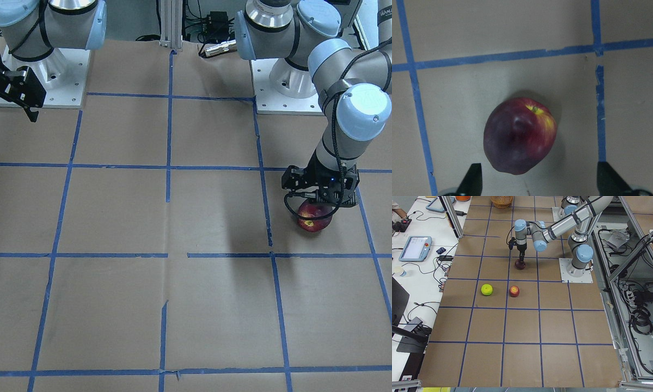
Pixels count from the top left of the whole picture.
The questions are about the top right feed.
Give the along-axis distance from the fingertip plane to the red apple at (x=519, y=141). Measure in centimetres.
I'd say 3.1 cm.
sideways and vertical correction to aim the gripper at the red apple at (x=519, y=141), in centimetres?
Move 1.7 cm to the left and 1.2 cm up to align with the red apple at (x=519, y=141).
